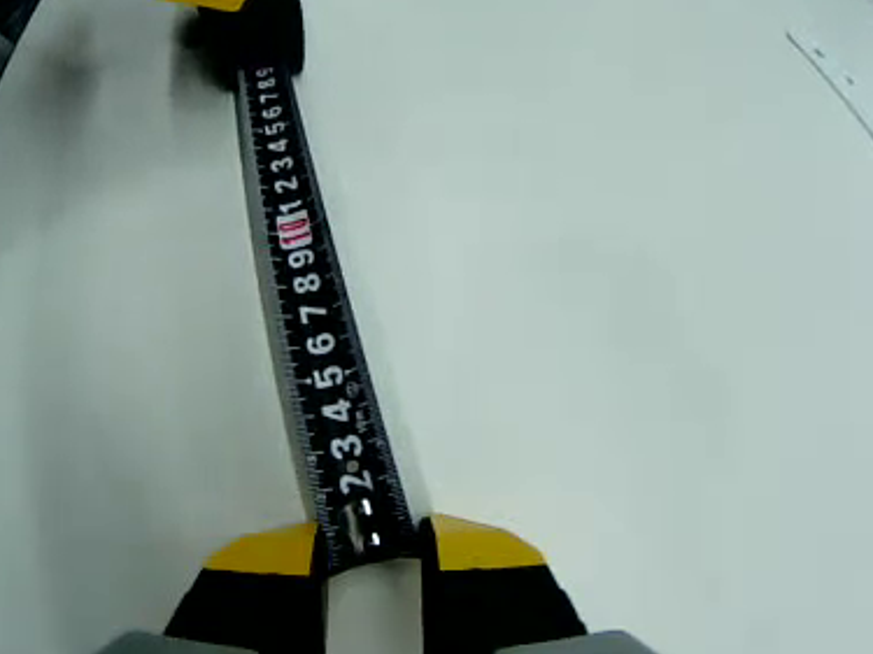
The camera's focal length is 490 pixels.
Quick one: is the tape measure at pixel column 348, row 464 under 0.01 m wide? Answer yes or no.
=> no
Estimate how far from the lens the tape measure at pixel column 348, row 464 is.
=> Roughly 120 mm from the viewpoint.
